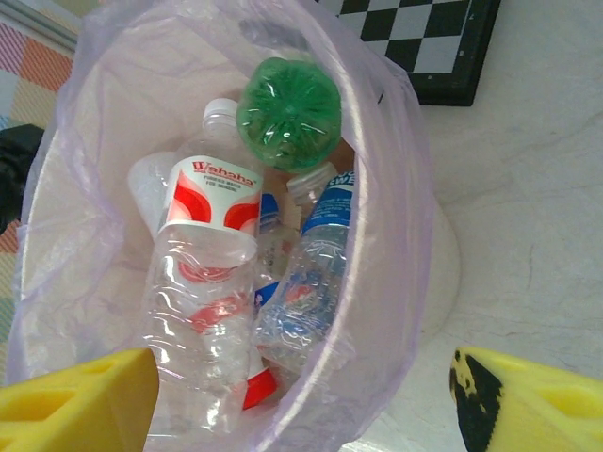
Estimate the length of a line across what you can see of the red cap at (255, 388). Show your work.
Actual size ≈ 1.9 cm
Edge pixels: (249, 378), (263, 400)
Size in the image = √((263 − 249)² + (400 − 378)²) = 26 px
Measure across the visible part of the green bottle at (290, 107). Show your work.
Actual size ≈ 6.0 cm
Edge pixels: (282, 170), (297, 61)
Size in the image = √((297 − 282)² + (170 − 61)²) = 110 px
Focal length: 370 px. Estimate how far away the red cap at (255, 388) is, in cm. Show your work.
Depth = focal length × actual size ÷ size in the image = 370 × 1.9 ÷ 26 = 27.0 cm
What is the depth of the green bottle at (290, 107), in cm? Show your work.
Depth = focal length × actual size ÷ size in the image = 370 × 6.0 ÷ 110 = 20.2 cm
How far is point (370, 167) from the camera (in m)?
0.125
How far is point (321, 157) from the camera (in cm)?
21.1
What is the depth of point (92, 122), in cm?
27.5
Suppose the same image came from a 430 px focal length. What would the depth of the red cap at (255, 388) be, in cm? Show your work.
Depth = focal length × actual size ÷ size in the image = 430 × 1.9 ÷ 26 = 31.4 cm
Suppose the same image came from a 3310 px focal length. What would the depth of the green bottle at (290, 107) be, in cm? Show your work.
Depth = focal length × actual size ÷ size in the image = 3310 × 6.0 ÷ 110 = 180.5 cm
